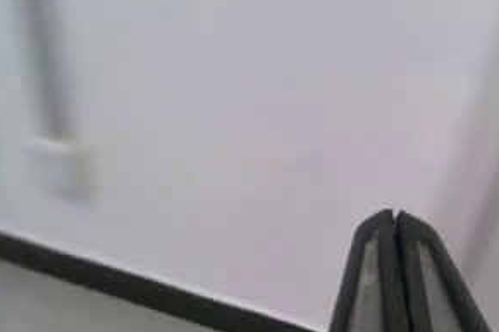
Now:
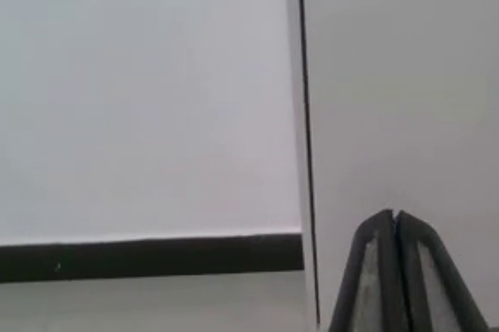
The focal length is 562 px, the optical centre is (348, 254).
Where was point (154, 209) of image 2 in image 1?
[273, 292]
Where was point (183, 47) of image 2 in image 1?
[347, 190]
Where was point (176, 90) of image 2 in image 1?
[328, 217]
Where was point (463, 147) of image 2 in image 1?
out of view
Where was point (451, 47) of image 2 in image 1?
out of view
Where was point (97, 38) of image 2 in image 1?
[280, 161]
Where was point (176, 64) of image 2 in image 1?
[336, 200]
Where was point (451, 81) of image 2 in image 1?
out of view
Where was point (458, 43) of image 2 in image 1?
out of view
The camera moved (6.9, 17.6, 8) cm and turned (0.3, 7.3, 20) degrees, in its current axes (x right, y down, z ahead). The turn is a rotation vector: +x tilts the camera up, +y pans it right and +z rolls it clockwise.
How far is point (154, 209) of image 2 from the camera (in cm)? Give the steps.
In image 1: (273, 292)
Lens distortion: small
Without the rotation = (273, 292) rotated by (-0.3, -7.3, -20) degrees = (219, 332)
Disparity in y = 332 − 209 = 123 px
Pixels from centre = 332 − 254 = 78 px
Depth = (focal length × move down − pixels from centre × move ahead) / disparity = (562 × 17.6 − 78 × 8) / 123 = (9891.2 − 624) / 123 = 9267.2 / 123 = 75.3 cm
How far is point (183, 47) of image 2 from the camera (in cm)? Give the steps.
In image 1: (347, 190)
Lens distortion: small
Without the rotation = (347, 190) rotated by (-0.3, -7.3, -20) degrees = (255, 209)
Disparity in y = 209 − 47 = 162 px
Pixels from centre = 209 − 254 = -45 px
Depth = (focal length × move down − pixels from centre × move ahead) / disparity = (562 × 17.6 − (-45) × 8) / 162 = (9891.2 − (-360)) / 162 = 10251.2 / 162 = 63.3 cm
